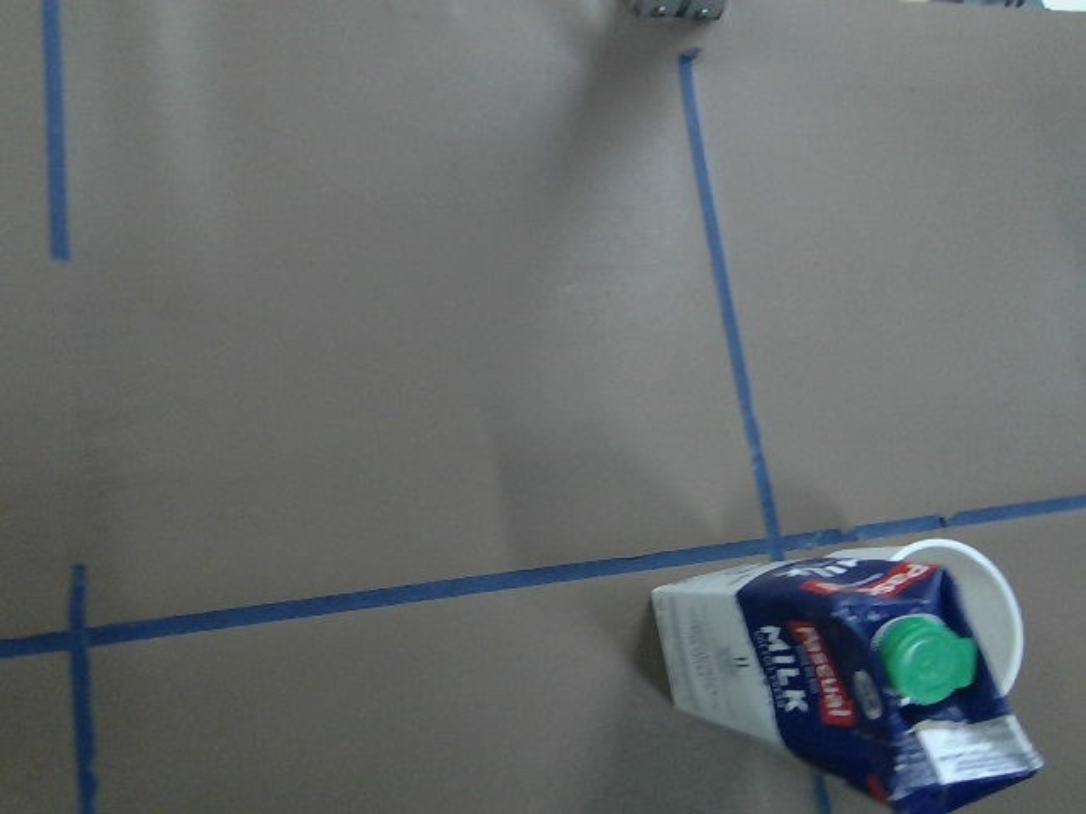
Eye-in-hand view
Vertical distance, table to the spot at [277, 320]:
0 inches
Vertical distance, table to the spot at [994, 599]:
3 inches
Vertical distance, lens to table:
18 inches
